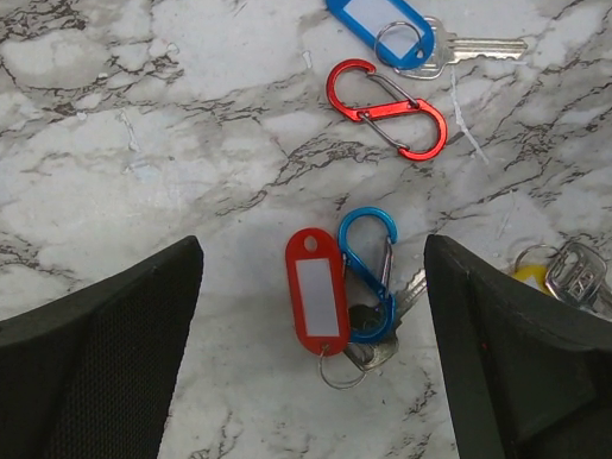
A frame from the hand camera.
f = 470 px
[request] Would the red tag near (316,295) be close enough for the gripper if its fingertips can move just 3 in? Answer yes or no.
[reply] yes
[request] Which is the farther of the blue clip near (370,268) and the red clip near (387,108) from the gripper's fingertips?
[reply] red clip
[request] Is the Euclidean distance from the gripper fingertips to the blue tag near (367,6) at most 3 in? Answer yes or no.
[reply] no
